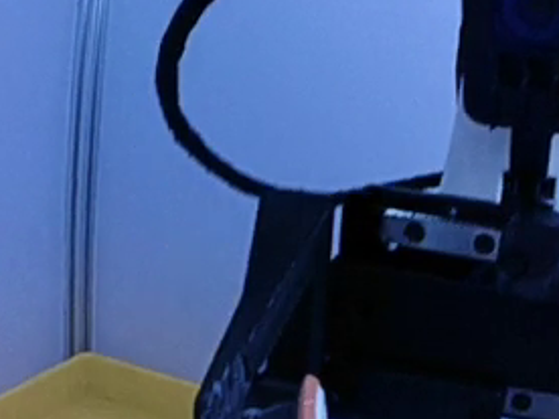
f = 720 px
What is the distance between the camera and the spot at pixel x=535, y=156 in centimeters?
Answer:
17.5 centimeters.
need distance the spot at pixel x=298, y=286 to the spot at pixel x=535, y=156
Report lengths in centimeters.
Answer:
6.9 centimeters.
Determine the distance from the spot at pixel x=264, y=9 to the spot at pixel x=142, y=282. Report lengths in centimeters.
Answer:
39.0 centimeters.
